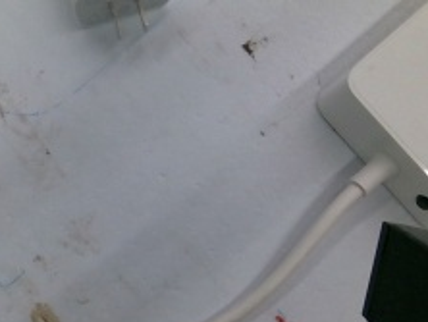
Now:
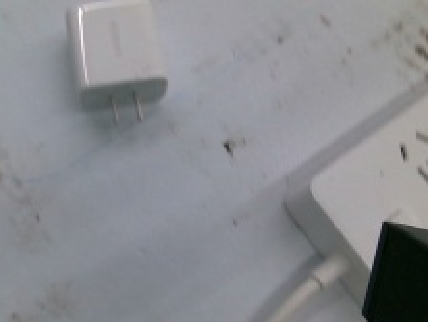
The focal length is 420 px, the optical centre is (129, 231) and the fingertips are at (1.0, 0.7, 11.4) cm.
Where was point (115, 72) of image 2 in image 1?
out of view
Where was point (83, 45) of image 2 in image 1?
out of view
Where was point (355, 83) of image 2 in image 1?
out of view
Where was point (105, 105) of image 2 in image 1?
[105, 17]
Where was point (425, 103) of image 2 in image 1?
out of view
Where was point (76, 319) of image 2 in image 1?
[101, 254]
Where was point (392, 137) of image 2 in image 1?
out of view
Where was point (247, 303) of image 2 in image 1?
[282, 219]
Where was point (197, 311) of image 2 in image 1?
[228, 233]
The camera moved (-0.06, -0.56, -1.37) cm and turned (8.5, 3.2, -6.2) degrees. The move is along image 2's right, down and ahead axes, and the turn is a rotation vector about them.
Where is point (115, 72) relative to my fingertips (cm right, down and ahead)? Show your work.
In image 1: out of view, so can't triangulate
Depth by eye ≈ 21.0 cm
Right of the camera = (x - centre x) · depth / focal length = (115 - 129) · 21.0 / 420 = -0.7 cm
Down from the camera = (y - centre y) · depth / focal length = (72 - 231) · 21.0 / 420 = -8.0 cm
From the fingertips = (right, down, depth) - fingertips = (-0.7, -8.0, 21.0) - (1.0, 0.7, 11.4) = (-1.7, -8.7, 9.6) cm
Between the fingers? no
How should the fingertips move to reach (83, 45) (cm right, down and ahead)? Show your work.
In image 1: out of view, so can't triangulate
Depth by eye ≈ 21.3 cm
Right of the camera = (x - centre x) · depth / focal length = (83 - 129) · 21.3 / 420 = -2.3 cm
Down from the camera = (y - centre y) · depth / focal length = (45 - 231) · 21.3 / 420 = -9.4 cm
From the fingertips = (right, down, depth) - fingertips = (-2.3, -9.4, 21.3) - (1.0, 0.7, 11.4) = (-3.3, -10.1, 9.9) cm
Between the fingers? no
